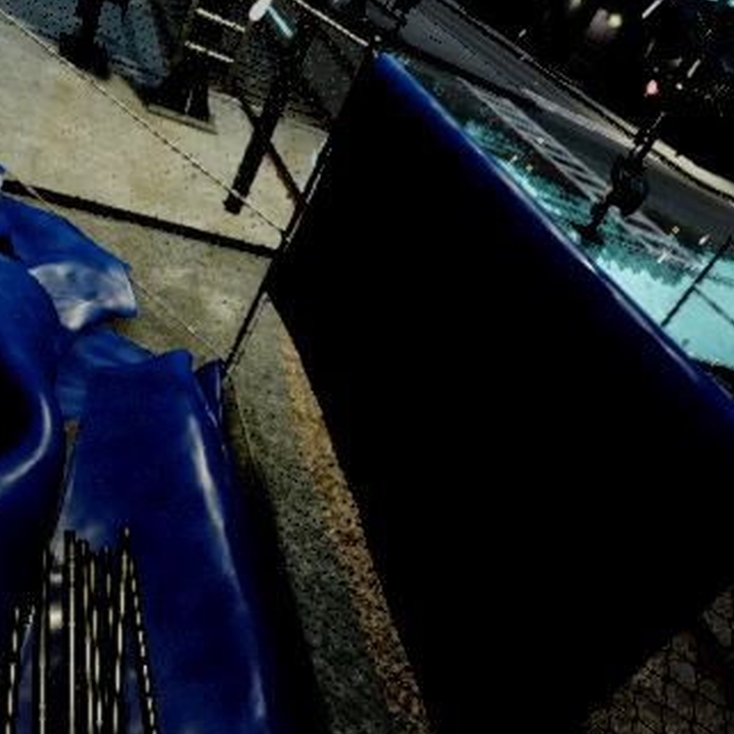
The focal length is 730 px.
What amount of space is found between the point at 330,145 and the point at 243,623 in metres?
3.41

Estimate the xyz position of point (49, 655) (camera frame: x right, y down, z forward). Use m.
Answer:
(-1.68, 1.52, 4.00)

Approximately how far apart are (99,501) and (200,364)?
2035 mm

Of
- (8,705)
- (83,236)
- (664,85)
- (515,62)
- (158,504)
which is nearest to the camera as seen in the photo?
(8,705)

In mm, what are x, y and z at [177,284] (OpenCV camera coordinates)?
(-1968, -875, 7630)

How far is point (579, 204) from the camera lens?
20698 millimetres

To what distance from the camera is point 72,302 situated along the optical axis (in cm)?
622

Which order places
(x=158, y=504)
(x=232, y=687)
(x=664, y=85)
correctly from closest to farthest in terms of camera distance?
(x=232, y=687), (x=158, y=504), (x=664, y=85)

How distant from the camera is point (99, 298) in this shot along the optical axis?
660 cm

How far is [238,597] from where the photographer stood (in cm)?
456

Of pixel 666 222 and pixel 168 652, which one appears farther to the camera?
pixel 666 222

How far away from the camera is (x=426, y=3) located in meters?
53.2

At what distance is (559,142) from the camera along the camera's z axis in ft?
92.8

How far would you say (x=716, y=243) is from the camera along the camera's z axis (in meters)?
26.3

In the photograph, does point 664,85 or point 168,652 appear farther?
point 664,85

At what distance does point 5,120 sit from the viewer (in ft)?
27.7

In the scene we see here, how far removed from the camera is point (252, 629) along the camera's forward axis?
14.6ft

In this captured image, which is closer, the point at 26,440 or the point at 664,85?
the point at 26,440

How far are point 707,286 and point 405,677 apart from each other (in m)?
16.5

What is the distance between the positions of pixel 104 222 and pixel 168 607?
4849 mm

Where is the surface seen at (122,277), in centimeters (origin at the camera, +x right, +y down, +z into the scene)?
(-227, -85, 685)

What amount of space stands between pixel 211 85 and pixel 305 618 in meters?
11.0

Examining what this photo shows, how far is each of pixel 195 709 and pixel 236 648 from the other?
1.27ft
